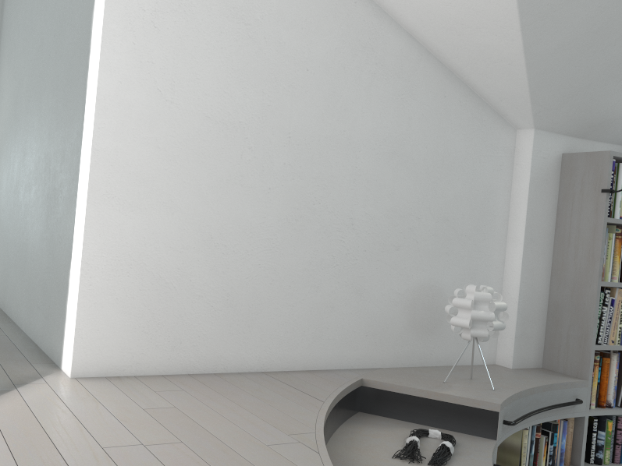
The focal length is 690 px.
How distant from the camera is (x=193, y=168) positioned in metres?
3.23

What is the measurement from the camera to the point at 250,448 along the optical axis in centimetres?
228

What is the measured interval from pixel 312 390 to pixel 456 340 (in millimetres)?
1312

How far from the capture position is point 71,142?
3286 mm

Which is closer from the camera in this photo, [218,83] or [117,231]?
[117,231]

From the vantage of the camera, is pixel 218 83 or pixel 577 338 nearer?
pixel 218 83

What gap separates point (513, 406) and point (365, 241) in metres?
1.14

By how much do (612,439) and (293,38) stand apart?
3064 millimetres

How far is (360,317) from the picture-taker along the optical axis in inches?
149

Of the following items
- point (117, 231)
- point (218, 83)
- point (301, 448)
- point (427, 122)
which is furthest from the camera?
point (427, 122)

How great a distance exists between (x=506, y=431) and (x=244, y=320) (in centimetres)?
141

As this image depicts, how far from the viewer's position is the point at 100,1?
3.02 m

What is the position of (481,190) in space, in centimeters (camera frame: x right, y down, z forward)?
(104, -26, 422)

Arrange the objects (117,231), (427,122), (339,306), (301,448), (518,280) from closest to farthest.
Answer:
1. (301,448)
2. (117,231)
3. (339,306)
4. (427,122)
5. (518,280)

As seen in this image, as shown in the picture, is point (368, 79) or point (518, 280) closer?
point (368, 79)

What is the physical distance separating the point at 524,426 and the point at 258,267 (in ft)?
5.44

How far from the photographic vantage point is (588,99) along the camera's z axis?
4089mm

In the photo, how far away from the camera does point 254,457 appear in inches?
86.2

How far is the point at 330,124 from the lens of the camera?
11.9ft

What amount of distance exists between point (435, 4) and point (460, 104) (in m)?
0.75

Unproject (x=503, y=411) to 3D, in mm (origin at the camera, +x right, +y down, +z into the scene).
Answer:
(932, 862, 3369)

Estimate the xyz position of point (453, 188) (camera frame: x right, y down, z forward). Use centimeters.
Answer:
(84, -26, 410)

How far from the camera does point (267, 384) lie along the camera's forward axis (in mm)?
3212
